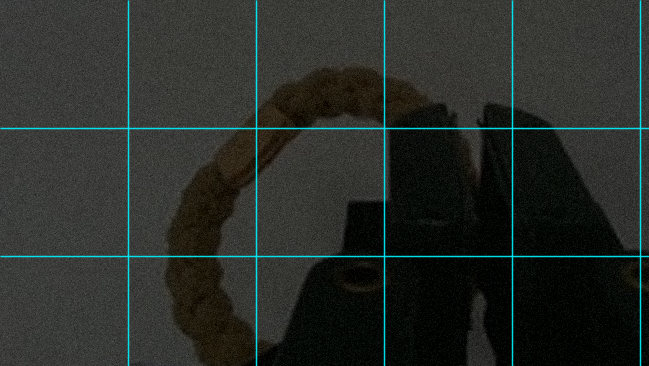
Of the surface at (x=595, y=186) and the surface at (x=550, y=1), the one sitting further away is the surface at (x=550, y=1).
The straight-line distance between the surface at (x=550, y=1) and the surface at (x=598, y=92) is 1.3 inches.
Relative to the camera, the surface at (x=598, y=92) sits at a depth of 6.2 inches.
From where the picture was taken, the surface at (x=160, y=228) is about 7.0 inches away.
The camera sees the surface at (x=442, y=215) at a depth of 3.1 inches.
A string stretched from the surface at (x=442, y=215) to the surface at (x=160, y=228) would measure 4.5 inches.
